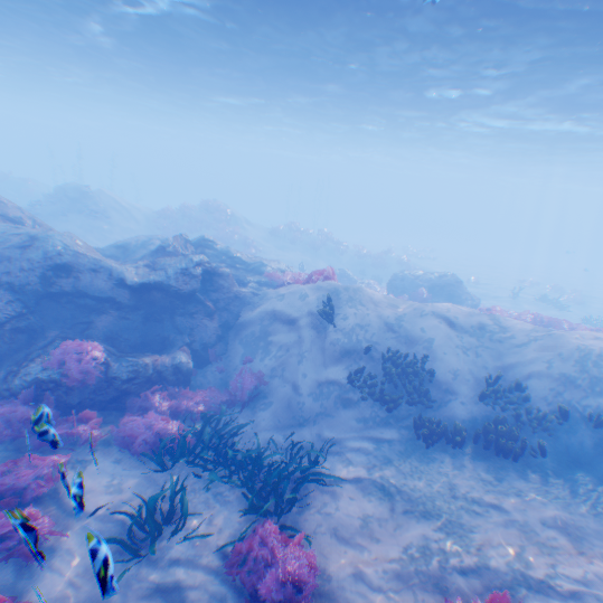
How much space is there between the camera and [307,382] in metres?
11.3

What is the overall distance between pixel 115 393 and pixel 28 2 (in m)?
19.0

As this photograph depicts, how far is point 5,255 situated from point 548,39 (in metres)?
19.5

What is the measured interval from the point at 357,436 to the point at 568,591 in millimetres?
5434

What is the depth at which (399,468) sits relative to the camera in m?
8.73

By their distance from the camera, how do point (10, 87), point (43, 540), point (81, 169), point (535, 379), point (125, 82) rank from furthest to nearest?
point (81, 169), point (10, 87), point (125, 82), point (535, 379), point (43, 540)

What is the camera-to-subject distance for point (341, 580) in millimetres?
6018

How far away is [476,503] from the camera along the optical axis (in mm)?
7318

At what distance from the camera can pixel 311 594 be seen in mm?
5807

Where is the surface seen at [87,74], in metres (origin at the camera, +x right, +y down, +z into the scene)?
(-16.65, -17.64, 29.75)

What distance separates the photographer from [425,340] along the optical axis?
11.9 metres

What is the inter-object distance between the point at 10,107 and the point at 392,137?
205ft

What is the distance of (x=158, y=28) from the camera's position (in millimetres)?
18044

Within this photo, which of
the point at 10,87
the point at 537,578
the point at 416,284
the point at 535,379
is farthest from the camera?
the point at 10,87

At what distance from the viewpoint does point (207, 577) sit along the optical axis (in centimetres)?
609

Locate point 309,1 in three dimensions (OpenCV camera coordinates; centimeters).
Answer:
(31, -1061, 1338)

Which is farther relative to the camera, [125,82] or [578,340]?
[125,82]

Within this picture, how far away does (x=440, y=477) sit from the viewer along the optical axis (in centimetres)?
828

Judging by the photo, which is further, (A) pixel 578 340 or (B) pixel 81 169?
(B) pixel 81 169

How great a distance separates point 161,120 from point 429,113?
38869mm

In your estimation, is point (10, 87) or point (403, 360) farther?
point (10, 87)

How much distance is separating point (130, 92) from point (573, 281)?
51.7 metres

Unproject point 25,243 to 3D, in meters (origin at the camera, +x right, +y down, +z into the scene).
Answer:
(-7.90, -1.62, 10.68)
